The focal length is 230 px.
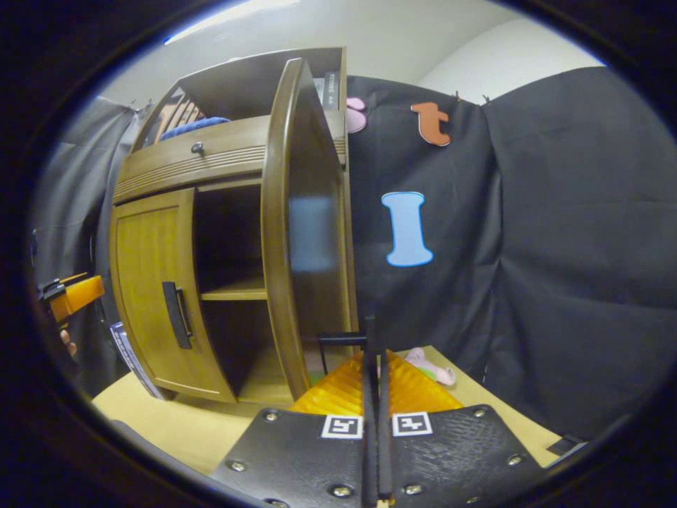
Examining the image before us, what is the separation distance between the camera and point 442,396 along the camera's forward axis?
0.073m

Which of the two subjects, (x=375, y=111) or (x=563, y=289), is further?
(x=375, y=111)

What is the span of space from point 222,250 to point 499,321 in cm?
116.6

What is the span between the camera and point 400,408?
0.229ft

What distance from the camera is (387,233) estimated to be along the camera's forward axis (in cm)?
75.0

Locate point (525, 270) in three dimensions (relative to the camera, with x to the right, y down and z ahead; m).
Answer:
(0.739, 0.072, 0.679)

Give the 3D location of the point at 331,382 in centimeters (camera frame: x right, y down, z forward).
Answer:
(-0.6, 7.4, 9.9)

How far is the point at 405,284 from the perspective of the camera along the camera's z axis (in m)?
0.756

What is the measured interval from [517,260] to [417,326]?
1.720 feet

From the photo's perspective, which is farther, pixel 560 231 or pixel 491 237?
pixel 491 237

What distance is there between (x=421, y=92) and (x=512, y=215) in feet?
2.614

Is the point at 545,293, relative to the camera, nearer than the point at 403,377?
No

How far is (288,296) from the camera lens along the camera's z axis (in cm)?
11.5

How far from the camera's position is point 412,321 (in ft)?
2.500

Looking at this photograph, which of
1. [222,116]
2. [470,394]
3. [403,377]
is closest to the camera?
[403,377]

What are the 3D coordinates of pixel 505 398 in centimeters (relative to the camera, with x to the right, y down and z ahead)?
(75.0, 78.2, 62.7)

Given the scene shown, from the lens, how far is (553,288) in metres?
0.537

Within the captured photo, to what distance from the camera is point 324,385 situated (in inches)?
3.79

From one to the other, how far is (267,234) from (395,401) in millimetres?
110

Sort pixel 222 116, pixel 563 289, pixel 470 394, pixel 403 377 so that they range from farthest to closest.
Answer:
pixel 222 116, pixel 563 289, pixel 470 394, pixel 403 377

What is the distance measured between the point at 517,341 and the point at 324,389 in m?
1.027

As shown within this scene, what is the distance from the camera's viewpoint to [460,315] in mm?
785

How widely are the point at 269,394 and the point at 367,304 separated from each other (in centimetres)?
46.5
